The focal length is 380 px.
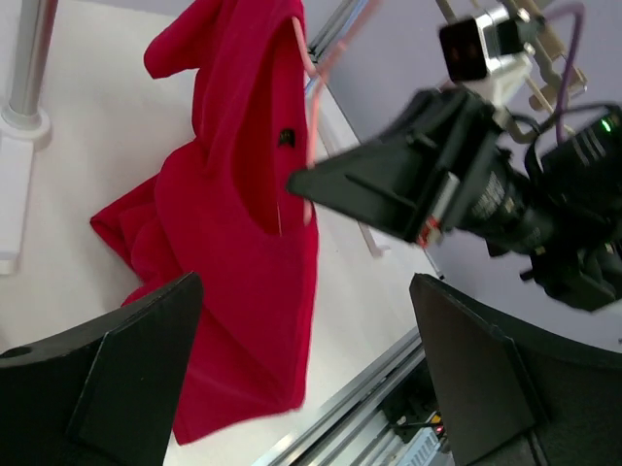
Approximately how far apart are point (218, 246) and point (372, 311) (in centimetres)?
40.0

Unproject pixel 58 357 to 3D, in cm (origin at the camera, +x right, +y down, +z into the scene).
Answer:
(-4.7, 2.3, 6.9)

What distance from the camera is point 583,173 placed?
0.772ft

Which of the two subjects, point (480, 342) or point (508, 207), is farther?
point (508, 207)

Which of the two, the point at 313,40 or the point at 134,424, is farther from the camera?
the point at 313,40

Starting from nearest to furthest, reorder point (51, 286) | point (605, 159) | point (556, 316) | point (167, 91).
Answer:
1. point (605, 159)
2. point (51, 286)
3. point (167, 91)
4. point (556, 316)

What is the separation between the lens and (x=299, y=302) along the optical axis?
25.6cm

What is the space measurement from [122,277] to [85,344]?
1.306 ft

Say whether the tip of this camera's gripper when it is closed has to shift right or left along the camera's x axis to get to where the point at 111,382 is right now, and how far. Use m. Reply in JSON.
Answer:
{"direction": "left", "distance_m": 0.042}

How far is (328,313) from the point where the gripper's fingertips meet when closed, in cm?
46.0

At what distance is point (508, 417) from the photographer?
7.8 centimetres

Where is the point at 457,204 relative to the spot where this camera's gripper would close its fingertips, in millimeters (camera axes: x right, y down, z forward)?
(90, -39, 82)

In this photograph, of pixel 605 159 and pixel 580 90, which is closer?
pixel 605 159

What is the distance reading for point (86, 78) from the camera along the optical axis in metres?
0.524

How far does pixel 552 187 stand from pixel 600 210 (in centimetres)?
3.3

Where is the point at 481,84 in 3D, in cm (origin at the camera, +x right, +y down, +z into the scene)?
(11.3, -10.1, 25.0)

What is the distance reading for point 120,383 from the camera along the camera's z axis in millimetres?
86

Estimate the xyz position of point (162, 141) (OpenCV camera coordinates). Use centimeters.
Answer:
(-21.9, -14.0, 55.3)

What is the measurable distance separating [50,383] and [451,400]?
0.100 meters

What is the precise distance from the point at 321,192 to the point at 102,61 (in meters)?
0.505

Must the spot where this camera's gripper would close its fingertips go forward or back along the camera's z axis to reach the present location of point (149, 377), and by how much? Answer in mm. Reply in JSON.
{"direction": "back", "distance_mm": 48}

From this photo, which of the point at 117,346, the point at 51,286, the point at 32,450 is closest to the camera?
the point at 32,450

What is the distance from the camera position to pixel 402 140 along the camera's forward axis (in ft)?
0.766

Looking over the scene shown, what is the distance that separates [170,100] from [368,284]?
1.482ft

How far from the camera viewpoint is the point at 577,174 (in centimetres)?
23.7

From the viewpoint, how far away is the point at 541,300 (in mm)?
766

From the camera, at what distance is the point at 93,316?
1.327ft
